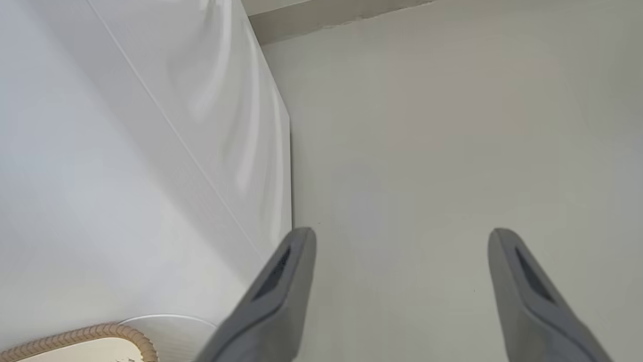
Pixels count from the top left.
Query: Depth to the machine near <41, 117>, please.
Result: approximately 10.5 in
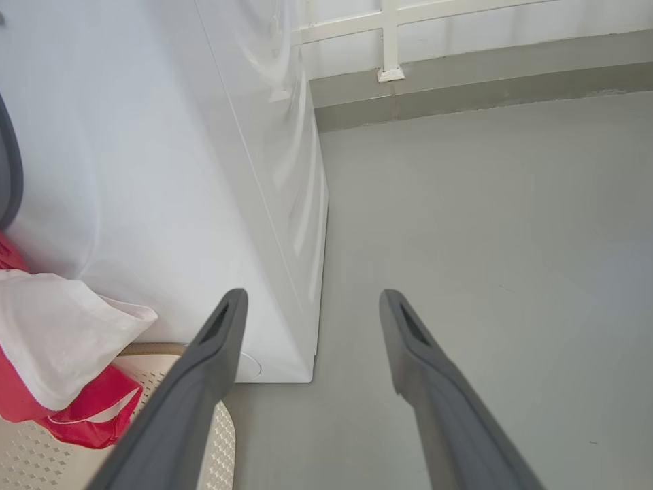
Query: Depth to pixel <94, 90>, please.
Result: approximately 6.9 in
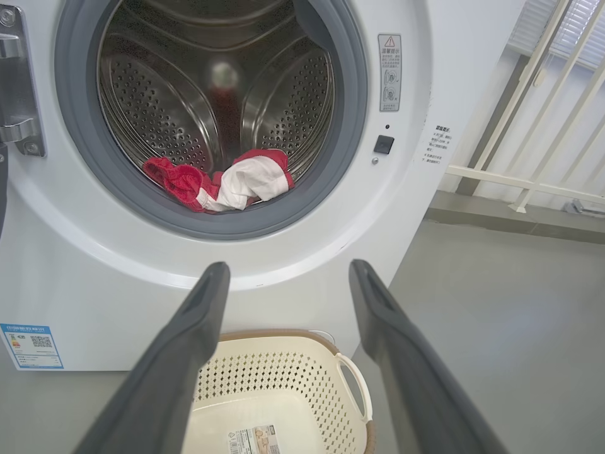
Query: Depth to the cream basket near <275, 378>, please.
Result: approximately 20.9 in
